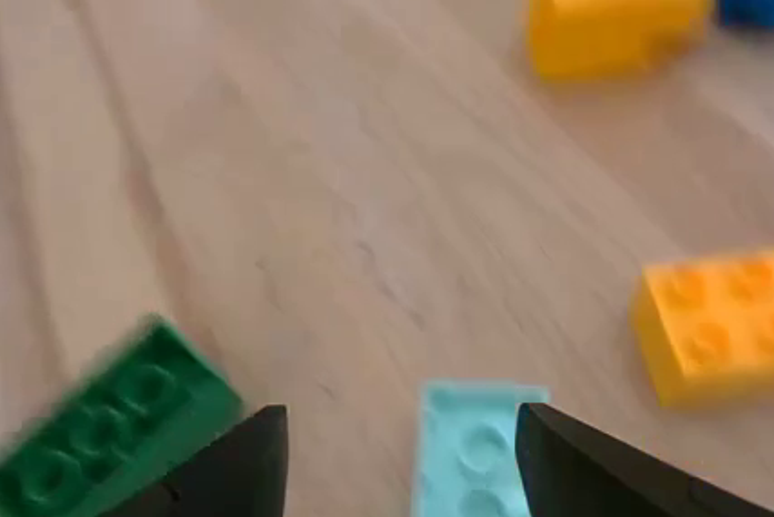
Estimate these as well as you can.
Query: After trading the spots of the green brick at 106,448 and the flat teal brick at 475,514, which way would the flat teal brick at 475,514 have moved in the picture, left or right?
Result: Left
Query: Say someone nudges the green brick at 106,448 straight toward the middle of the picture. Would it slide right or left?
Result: Right
